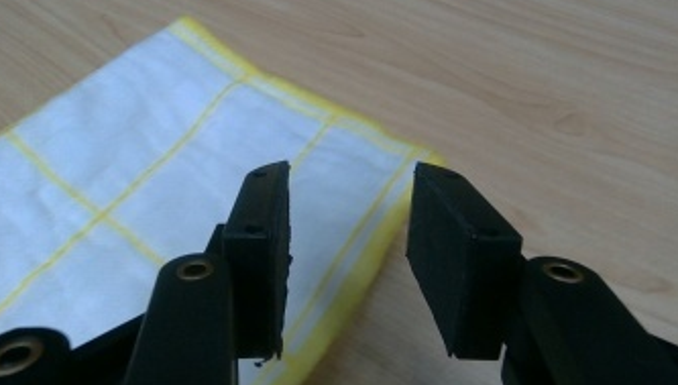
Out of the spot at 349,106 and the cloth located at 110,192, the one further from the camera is the spot at 349,106.
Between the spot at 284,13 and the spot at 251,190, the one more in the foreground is the spot at 251,190.
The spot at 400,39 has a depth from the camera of 22.5 cm.
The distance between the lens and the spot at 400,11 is 23.8 cm.
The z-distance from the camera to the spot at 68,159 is 17.0 cm.
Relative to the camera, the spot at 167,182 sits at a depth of 16.8 cm.
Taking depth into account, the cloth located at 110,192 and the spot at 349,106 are 10.5 cm apart.
